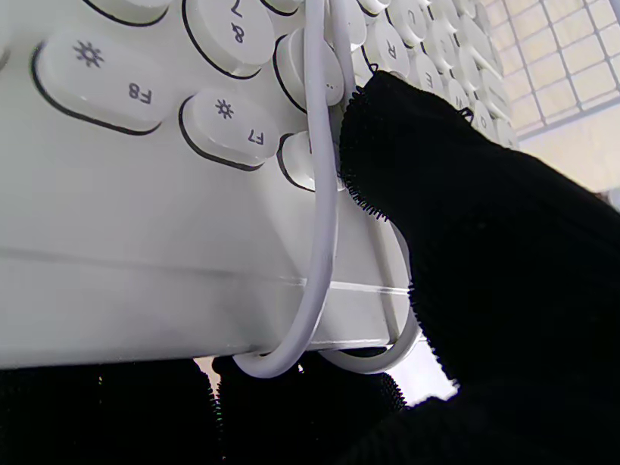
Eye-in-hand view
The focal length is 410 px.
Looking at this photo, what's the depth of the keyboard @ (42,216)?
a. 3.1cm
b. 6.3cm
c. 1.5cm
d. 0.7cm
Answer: b
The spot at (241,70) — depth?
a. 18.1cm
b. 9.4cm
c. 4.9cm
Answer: b
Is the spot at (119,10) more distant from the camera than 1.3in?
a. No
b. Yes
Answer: b
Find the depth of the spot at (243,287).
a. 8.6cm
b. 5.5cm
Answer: a
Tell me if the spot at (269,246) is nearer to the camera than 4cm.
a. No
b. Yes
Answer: a
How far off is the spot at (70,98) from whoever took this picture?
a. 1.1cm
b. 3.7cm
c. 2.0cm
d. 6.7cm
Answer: d
